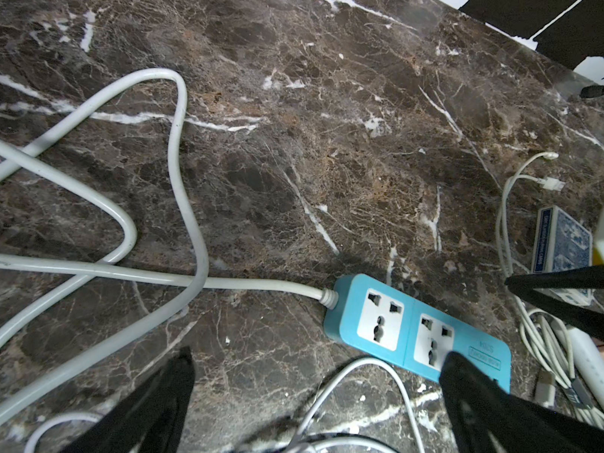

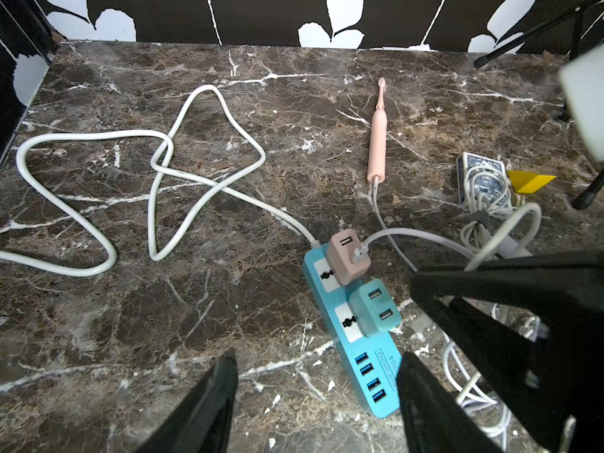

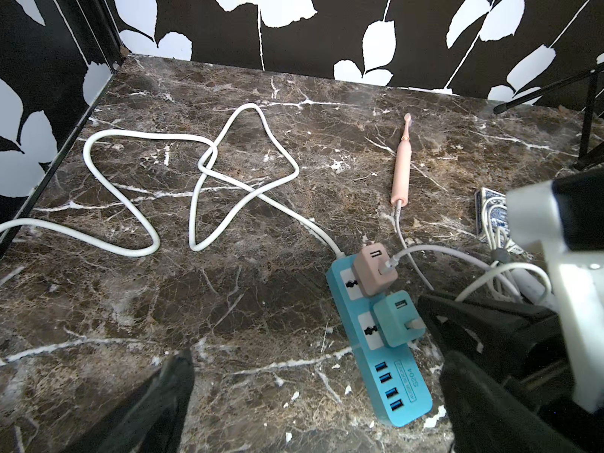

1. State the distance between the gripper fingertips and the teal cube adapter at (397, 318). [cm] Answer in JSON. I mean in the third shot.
{"result_cm": 16.1}
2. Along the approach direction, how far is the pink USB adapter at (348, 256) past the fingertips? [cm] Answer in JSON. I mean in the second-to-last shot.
{"result_cm": 13.4}
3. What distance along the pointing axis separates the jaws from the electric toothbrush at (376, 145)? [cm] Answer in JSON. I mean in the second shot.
{"result_cm": 32.7}
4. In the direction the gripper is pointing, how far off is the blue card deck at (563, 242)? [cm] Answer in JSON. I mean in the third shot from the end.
{"result_cm": 18.8}
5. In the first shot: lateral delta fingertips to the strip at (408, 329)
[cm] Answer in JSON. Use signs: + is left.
{"left_cm": -7.3}
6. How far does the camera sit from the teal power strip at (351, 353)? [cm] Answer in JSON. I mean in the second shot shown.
{"result_cm": 24.1}
